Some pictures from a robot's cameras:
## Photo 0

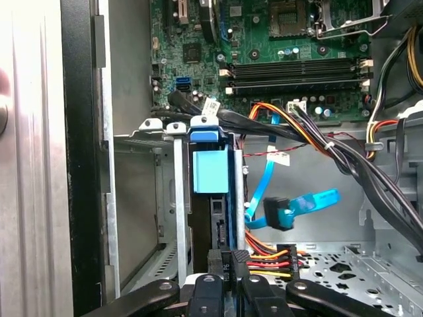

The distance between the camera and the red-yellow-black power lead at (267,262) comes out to 16.8 centimeters.
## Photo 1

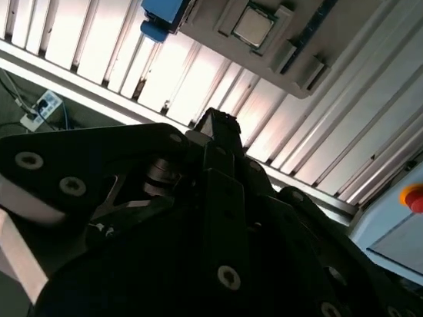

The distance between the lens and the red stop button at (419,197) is 38.6 centimeters.
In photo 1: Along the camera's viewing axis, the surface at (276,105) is 38.2 centimeters out.
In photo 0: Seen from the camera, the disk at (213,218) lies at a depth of 16.8 centimeters.
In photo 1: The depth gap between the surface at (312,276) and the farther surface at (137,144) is 2.2 centimeters.
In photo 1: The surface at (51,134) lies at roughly 8.2 centimeters from the camera.
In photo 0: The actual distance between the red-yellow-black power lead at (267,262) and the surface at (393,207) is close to 10.1 centimeters.
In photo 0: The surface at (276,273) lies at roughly 16.7 centimeters from the camera.
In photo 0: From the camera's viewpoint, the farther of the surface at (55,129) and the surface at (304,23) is the surface at (55,129).
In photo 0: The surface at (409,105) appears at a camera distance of 28.6 centimeters.
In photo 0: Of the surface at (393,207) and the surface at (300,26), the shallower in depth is the surface at (393,207).
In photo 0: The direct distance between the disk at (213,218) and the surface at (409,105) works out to 26.7 centimeters.
